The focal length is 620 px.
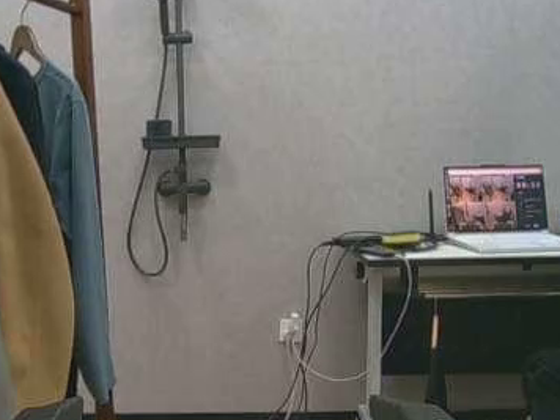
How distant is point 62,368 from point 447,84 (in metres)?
1.875

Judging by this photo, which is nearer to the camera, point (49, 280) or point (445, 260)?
point (49, 280)

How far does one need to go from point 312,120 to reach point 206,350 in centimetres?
95.0

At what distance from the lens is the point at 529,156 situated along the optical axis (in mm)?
2410

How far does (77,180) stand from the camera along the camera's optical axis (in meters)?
1.093

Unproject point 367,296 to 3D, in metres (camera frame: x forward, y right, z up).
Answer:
(2.385, 0.323, -0.330)

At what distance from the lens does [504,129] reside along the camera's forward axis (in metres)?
2.394

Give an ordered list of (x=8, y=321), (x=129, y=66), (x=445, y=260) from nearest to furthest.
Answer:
(x=8, y=321) < (x=445, y=260) < (x=129, y=66)

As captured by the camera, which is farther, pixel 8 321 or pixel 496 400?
pixel 496 400

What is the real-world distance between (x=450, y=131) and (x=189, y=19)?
102.6 centimetres

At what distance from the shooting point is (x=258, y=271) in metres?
2.352

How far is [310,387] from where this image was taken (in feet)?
7.869

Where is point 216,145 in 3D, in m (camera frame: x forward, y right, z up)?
(2.219, -0.230, 0.226)

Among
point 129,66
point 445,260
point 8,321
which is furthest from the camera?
point 129,66

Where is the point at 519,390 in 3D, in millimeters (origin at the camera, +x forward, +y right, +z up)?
(2452, 911, -697)

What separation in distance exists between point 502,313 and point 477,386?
1.331ft

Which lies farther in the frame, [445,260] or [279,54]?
[279,54]

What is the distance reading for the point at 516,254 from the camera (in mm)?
1922

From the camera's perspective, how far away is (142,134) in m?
2.280

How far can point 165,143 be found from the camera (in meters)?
2.170

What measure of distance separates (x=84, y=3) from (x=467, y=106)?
145.3 cm

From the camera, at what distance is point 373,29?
7.638ft

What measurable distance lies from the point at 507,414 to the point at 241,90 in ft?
5.232
